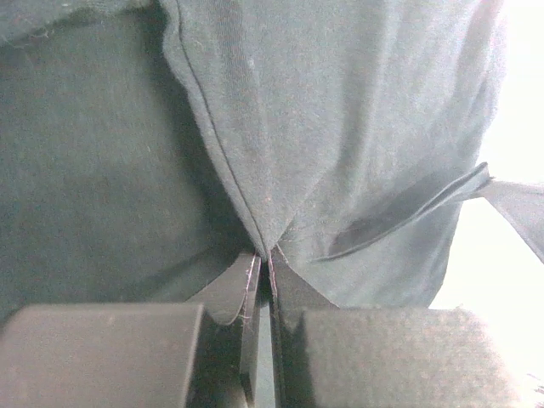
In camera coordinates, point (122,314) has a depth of 0.03 m.
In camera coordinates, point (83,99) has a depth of 0.10 m.
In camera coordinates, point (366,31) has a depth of 0.16 m.
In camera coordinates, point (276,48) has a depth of 0.13 m.
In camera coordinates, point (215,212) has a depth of 0.14 m.
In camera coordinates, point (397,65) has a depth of 0.18 m.
